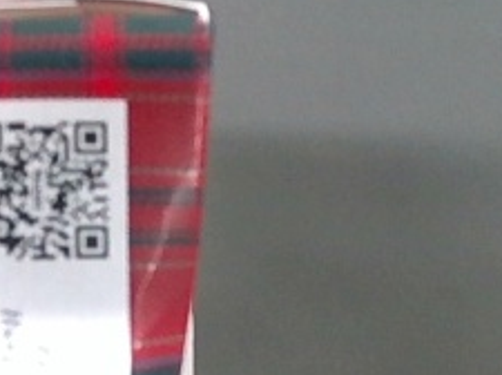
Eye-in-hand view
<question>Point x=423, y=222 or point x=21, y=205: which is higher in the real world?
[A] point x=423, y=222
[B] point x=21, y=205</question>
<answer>B</answer>
